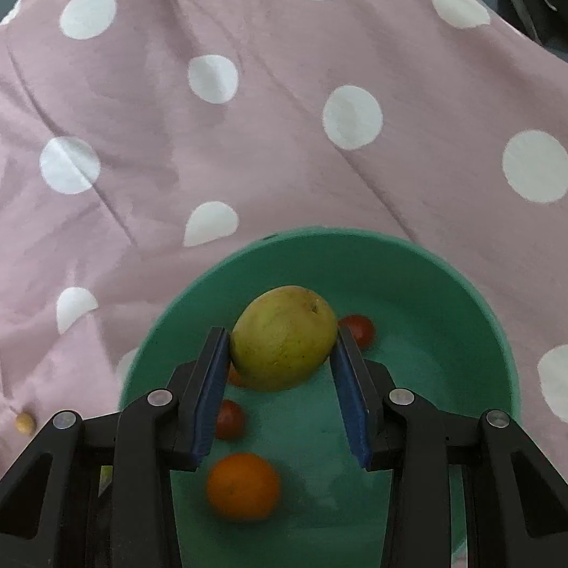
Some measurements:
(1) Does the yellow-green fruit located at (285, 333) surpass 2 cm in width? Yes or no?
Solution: yes
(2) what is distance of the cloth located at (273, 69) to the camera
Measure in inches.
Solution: Around 13.2 in.
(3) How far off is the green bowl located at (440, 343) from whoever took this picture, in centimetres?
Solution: The green bowl located at (440, 343) sits about 17.2 cm away.
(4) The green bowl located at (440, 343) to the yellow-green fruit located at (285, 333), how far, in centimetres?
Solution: Around 11.9 cm.
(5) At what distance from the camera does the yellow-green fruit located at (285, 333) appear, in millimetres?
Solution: Somewhere near 100 mm.
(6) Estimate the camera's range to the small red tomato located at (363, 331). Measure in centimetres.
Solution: It's roughly 20.5 cm from the lens.
